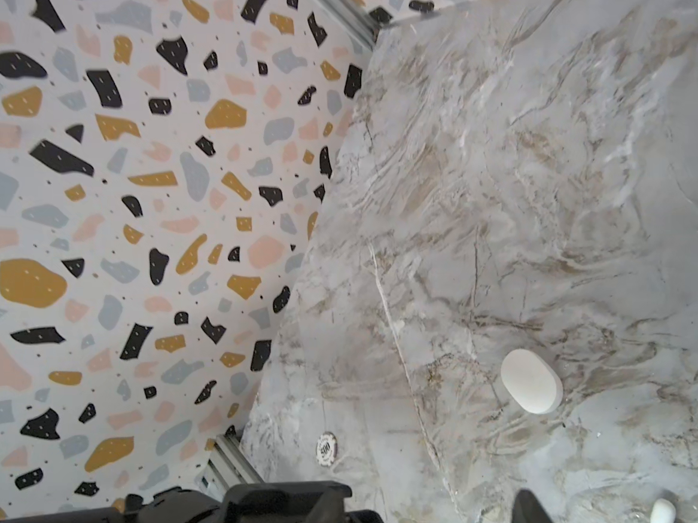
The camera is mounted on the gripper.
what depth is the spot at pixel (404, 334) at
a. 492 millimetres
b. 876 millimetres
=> a.
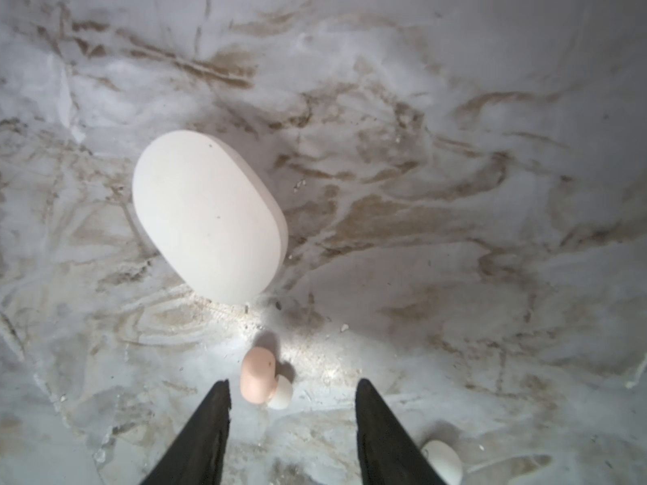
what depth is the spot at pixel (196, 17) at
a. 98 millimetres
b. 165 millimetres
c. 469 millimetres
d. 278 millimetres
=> a.
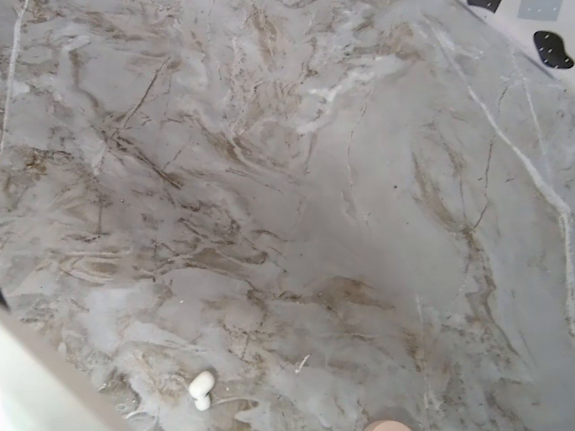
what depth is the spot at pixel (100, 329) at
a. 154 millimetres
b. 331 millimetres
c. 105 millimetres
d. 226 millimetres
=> b.
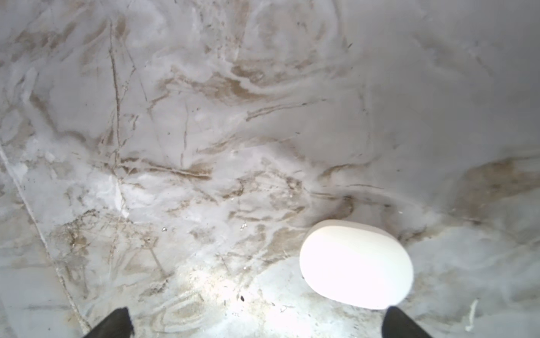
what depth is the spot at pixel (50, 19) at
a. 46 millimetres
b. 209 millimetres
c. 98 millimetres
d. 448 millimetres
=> b.
